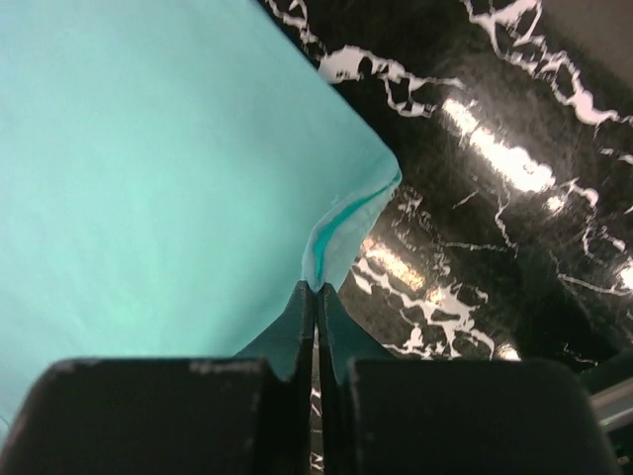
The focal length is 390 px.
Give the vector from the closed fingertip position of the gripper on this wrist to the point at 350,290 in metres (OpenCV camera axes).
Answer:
(0.021, 0.012, 0.101)

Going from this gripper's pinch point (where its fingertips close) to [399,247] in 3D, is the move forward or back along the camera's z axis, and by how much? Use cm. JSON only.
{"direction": "forward", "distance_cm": 7.9}

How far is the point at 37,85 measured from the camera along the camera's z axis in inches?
8.69

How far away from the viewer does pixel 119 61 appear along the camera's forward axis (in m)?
0.20

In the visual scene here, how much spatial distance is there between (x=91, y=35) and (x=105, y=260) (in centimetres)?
14.5

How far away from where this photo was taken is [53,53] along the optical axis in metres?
0.21

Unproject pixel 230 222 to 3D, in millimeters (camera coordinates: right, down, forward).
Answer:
(-54, -12, 234)

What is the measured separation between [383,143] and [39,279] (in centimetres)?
28.0

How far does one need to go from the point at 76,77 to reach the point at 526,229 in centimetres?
26.1

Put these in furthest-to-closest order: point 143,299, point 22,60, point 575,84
point 143,299
point 22,60
point 575,84

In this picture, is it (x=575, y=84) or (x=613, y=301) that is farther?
(x=613, y=301)

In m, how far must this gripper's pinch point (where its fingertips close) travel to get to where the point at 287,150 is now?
0.09

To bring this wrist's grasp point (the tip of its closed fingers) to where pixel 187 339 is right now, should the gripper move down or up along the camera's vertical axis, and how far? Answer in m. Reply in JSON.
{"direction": "down", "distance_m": 0.055}

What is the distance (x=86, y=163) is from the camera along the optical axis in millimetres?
237

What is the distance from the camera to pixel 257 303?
10.12 inches

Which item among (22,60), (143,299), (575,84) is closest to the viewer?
(575,84)

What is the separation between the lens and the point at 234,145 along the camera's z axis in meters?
0.21

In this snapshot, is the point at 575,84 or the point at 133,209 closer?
the point at 575,84

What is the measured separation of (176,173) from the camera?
0.23 metres

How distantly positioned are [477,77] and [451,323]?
0.475 ft

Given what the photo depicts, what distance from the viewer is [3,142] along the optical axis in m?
0.24

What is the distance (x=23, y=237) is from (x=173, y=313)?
0.12 metres

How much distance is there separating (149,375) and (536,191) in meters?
0.21

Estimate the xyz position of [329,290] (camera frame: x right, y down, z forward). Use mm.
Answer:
(3, 17, 136)

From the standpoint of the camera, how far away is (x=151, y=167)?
0.751ft

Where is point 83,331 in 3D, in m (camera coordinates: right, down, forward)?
(-0.193, 0.073, 0.313)

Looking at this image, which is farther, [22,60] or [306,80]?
[22,60]
